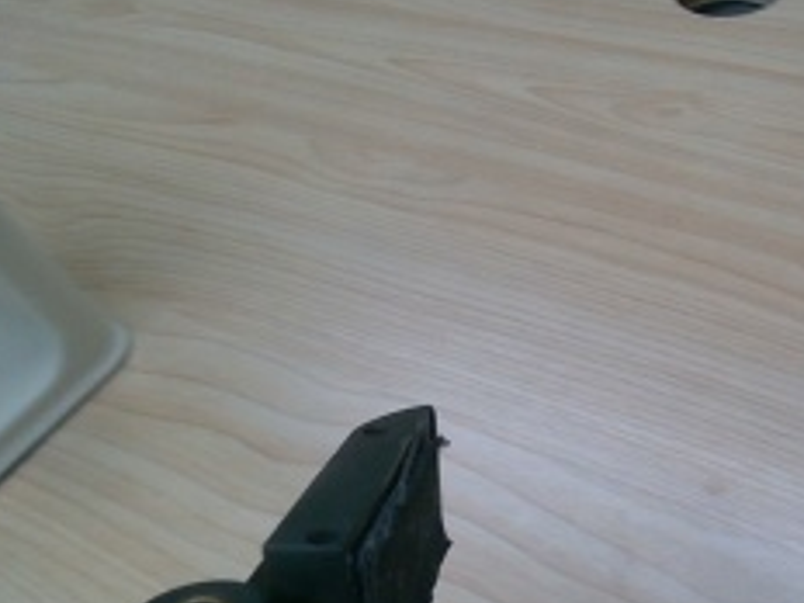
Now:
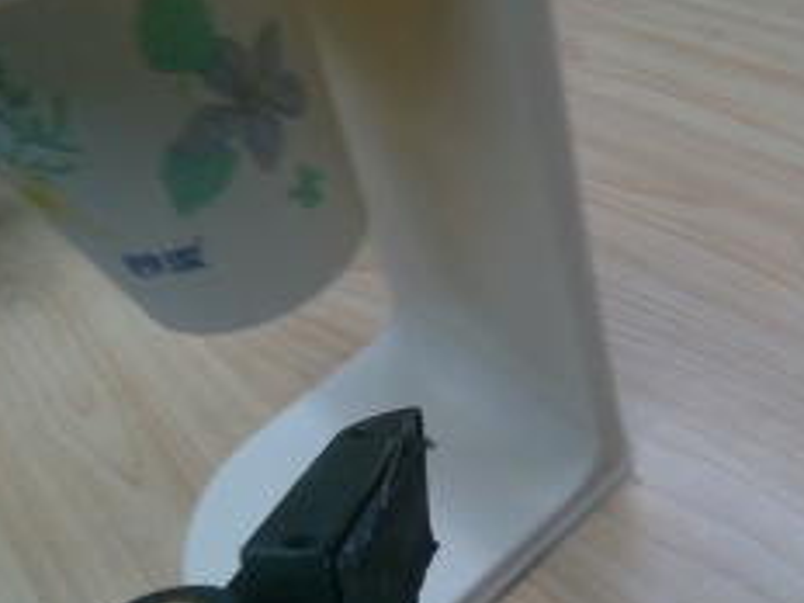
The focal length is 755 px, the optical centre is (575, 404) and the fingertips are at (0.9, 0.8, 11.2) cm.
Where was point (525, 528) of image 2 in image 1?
[0, 428]
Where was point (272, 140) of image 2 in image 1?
out of view
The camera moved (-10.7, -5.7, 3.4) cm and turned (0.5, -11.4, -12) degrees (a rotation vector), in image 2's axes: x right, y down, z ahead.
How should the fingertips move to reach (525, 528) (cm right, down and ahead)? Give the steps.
Same point in image 1: (0, 428)
Lens distortion: small
With the camera's turn undone = (0, 428) rotated by (-0.5, 11.4, 12) degrees = (214, 340)
Parallax in x = 214 - 525 = -311 px
Pixels from centre = 214 - 575 = -361 px
Depth = (focal length · move right - pixels from centre · move ahead) / parallax = (755 · (-10.7) - (-361) · 3.4) / (-311) = (-8078.5 - (-1227.4)) / (-311) = -6851.1 / (-311) = 22.0 cm
Right of the camera = (x - centre x) · depth / focal length = (525 - 575) · 22.0 / 755 = -1.5 cm
Down from the camera = (y - centre y) · depth / focal length = (528 - 404) · 22.0 / 755 = 3.6 cm
Offset = (right, down, depth) - fingertips = (-1.5, 3.6, 22.0) - (0.9, 0.8, 11.2) = (-2.4, 2.8, 10.8) cm
Between the fingers? no
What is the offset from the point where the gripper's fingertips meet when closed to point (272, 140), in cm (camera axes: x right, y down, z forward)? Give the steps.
Same point in image 1: out of view, so can't triangulate
Estimated depth ≈ 15.3 cm
Right of the camera = (x - centre x) · depth / focal length = (272 - 575) · 15.3 / 755 = -6.1 cm
Down from the camera = (y - centre y) · depth / focal length = (140 - 404) · 15.3 / 755 = -5.3 cm
Offset = (right, down, depth) - fingertips = (-6.1, -5.3, 15.3) - (0.9, 0.8, 11.2) = (-7.0, -6.1, 4.1) cm
Between the fingers? no
